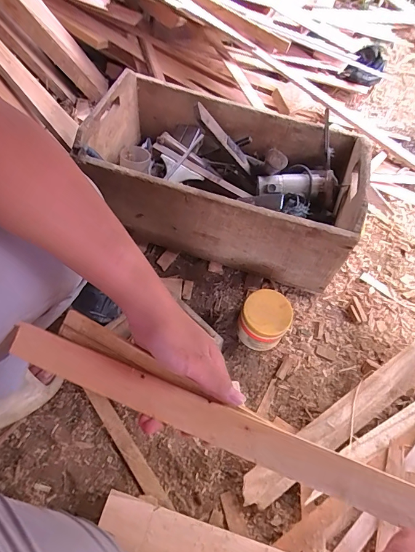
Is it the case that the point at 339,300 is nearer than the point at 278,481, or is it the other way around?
the point at 278,481

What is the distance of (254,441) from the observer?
0.360 metres

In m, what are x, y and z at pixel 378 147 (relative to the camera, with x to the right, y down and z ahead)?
(0.529, -0.398, 1.117)

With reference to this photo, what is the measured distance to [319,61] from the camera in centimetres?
124.7

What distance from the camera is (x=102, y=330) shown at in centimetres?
41.5

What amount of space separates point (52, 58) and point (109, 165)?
2.380 ft

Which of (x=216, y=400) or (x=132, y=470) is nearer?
(x=216, y=400)

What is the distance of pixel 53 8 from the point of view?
3.816 feet

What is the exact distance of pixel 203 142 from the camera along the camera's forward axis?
3.226 ft

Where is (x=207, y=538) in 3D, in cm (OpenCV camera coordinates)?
(0.0, 39.6, 54.7)

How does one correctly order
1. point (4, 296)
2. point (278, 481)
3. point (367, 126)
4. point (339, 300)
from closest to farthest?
point (4, 296), point (278, 481), point (339, 300), point (367, 126)

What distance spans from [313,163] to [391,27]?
0.846m

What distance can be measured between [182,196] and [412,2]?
1.257 meters

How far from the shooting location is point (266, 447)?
35.7 centimetres

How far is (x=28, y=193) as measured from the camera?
345mm

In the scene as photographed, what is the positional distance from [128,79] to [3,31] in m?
0.518

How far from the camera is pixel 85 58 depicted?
4.062 ft

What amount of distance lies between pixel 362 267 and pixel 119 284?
70.9cm

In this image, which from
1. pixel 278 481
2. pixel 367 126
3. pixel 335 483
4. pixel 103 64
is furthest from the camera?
pixel 103 64

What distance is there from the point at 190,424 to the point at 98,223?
0.228m

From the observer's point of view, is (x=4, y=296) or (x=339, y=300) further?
(x=339, y=300)

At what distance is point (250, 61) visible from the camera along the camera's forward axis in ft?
3.898

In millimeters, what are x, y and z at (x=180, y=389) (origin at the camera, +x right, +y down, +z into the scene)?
(-29, 120, 384)
